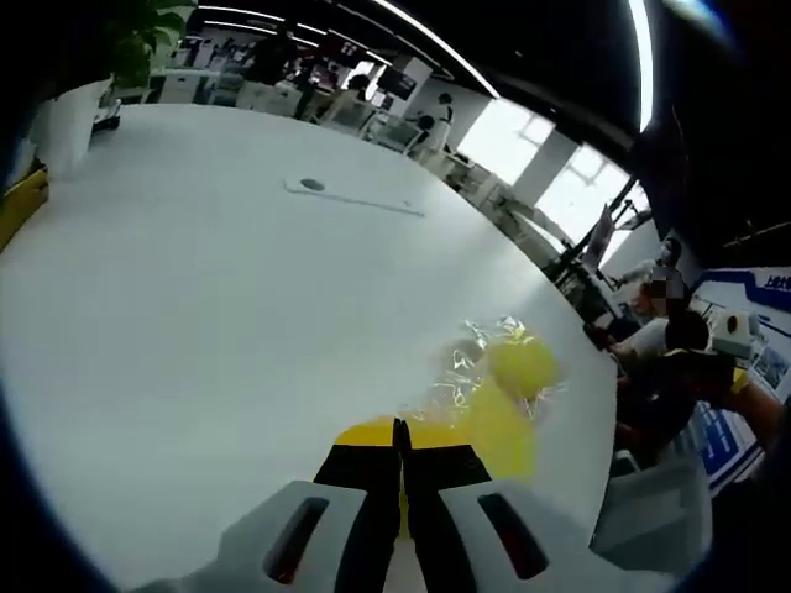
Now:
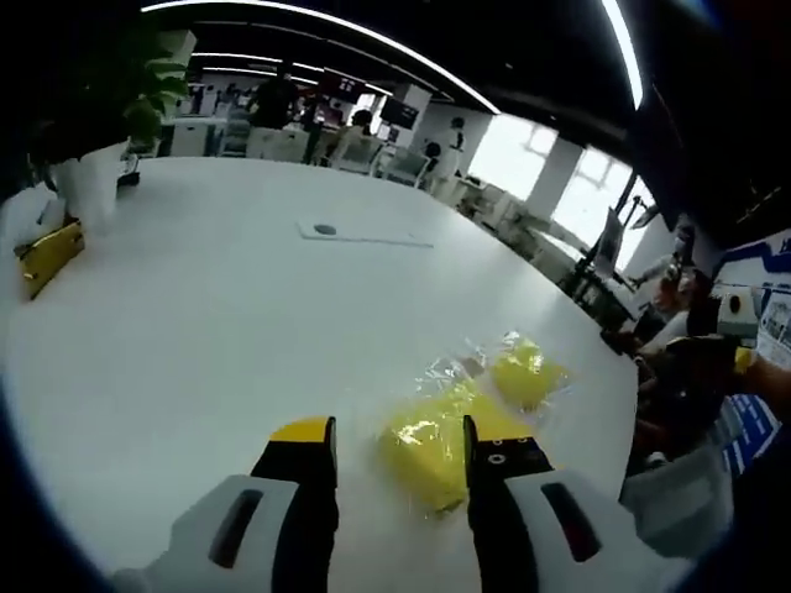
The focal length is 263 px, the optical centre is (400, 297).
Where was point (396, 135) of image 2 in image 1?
[390, 103]
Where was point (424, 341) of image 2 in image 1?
[421, 320]
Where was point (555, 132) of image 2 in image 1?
[552, 125]
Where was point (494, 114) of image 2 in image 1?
[494, 97]
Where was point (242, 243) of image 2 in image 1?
[222, 194]
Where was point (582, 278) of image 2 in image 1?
[566, 269]
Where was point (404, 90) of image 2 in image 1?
[405, 62]
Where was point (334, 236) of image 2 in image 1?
[322, 192]
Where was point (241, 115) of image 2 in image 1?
[235, 69]
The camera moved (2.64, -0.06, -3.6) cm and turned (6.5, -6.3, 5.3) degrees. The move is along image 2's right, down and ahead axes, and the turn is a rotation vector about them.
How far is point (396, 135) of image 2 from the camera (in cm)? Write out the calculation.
In image 1: (390, 103)
Lens distortion: too large to triangulate
Depth ≈ 331.0 cm
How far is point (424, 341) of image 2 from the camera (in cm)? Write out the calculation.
In image 1: (421, 320)
Lens distortion: small
Corrected for the turn = (421, 320) rotated by (-6.5, 6.3, -5.3) degrees = (455, 348)
Shift in x = 455 - 424 = 31 px
Pixels from centre = 455 - 400 = 55 px
Depth = (focal length × move right - pixels from centre × move ahead) / shift = (263 × 2.64 - 55 × (-3.6)) / 31 = (694.32 - (-198)) / 31 = 892.32 / 31 = 28.8 cm
